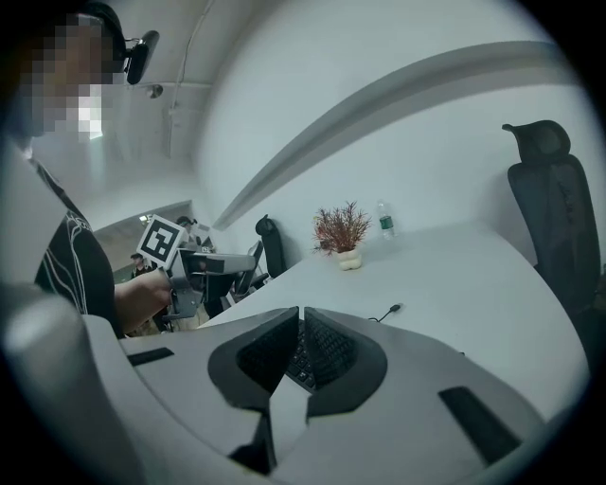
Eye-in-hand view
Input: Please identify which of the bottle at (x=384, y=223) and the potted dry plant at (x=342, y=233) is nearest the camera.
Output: the potted dry plant
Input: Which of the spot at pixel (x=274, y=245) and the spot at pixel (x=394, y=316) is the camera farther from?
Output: the spot at pixel (x=274, y=245)
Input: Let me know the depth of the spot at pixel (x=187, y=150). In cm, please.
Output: about 206.4 centimeters
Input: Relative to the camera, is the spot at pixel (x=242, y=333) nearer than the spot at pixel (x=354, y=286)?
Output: yes
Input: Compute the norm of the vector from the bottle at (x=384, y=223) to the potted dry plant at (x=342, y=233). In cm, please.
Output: about 32.9 centimeters
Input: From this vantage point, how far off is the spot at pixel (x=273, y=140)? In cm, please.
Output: about 84.6 centimeters
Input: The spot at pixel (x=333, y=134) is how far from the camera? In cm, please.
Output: about 73.3 centimeters
